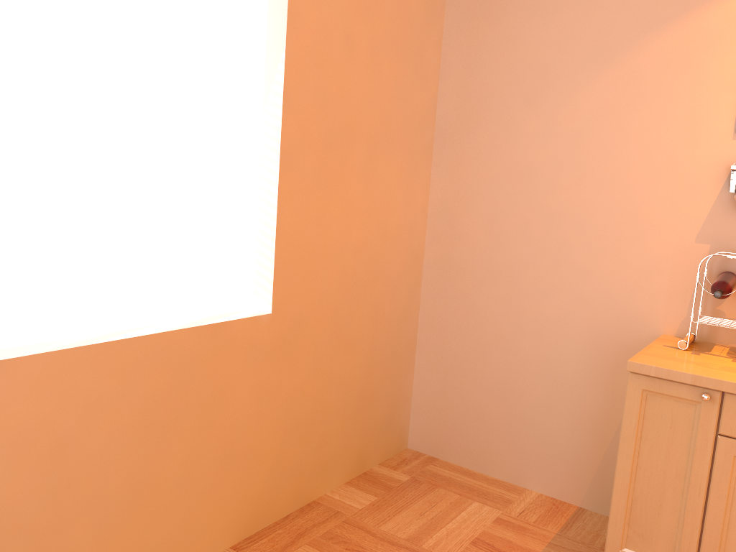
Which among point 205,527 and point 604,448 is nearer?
point 205,527

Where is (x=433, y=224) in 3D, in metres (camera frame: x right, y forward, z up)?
(0.34, 3.32, 0.27)

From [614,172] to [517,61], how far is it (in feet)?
2.31

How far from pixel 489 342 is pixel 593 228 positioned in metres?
0.75

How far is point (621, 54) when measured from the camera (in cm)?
273

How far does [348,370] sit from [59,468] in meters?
1.38

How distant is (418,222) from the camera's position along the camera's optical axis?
327cm

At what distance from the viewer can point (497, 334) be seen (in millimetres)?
3159

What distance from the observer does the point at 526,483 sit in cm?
313

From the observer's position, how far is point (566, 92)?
2.88 meters

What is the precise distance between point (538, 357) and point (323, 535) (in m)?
1.28

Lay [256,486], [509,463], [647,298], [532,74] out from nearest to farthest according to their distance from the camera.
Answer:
[256,486] < [647,298] < [532,74] < [509,463]

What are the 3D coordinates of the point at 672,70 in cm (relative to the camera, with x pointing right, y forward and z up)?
(125, 263, 85)

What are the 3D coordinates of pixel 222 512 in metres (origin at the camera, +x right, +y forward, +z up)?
(-0.55, 2.39, -0.89)

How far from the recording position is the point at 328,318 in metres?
2.76

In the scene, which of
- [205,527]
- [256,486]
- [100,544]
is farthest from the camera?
[256,486]

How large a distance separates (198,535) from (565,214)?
6.71ft

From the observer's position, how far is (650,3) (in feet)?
8.71

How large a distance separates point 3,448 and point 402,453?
7.08 feet

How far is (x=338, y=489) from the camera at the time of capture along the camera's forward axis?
2983 millimetres

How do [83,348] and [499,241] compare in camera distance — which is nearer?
[83,348]

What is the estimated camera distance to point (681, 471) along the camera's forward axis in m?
2.17

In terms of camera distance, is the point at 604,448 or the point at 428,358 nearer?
the point at 604,448
